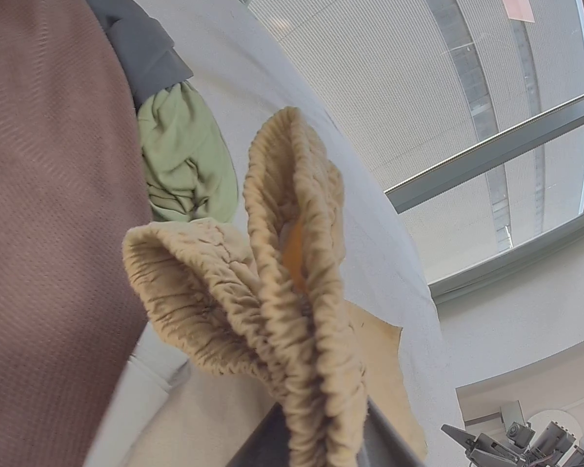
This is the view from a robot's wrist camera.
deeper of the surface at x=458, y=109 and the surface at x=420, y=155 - the surface at x=420, y=155
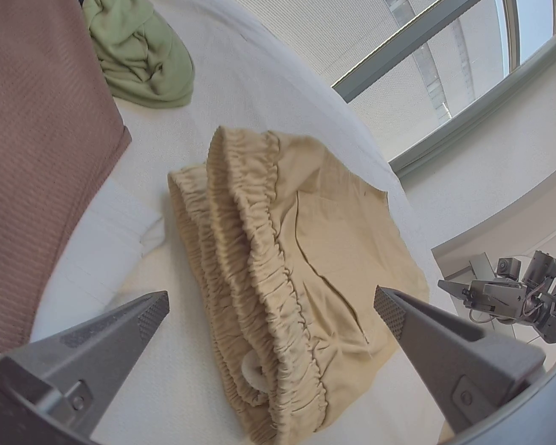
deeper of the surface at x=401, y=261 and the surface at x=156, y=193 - the surface at x=401, y=261
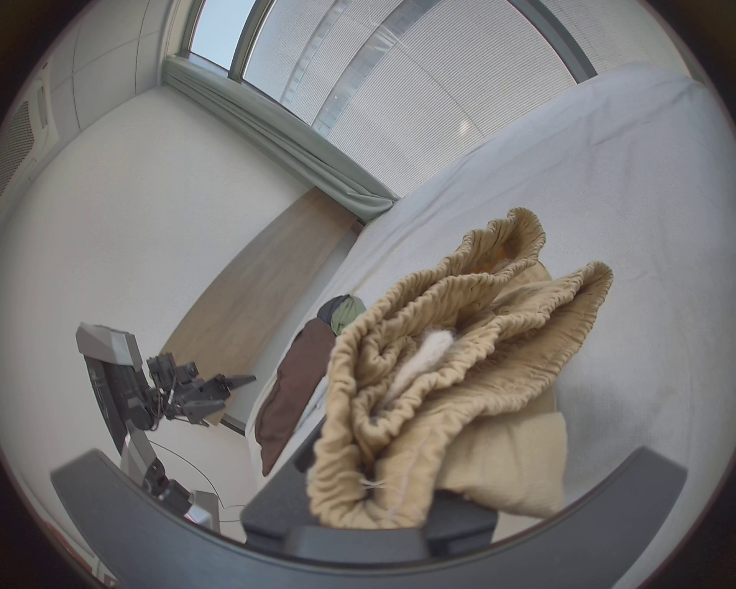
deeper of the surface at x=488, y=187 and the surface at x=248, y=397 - the surface at x=248, y=397
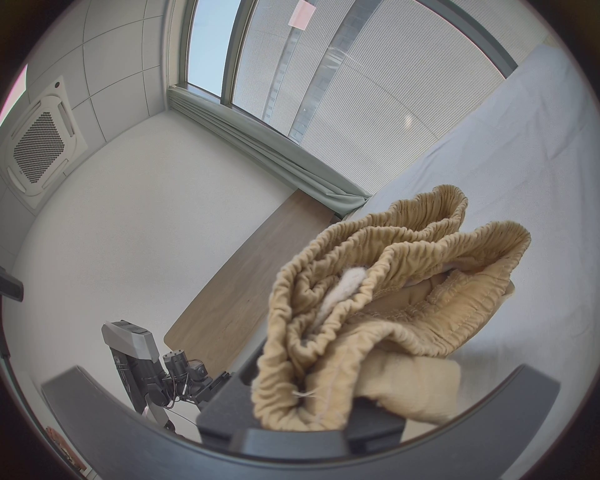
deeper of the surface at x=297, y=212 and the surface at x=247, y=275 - the surface at x=297, y=212
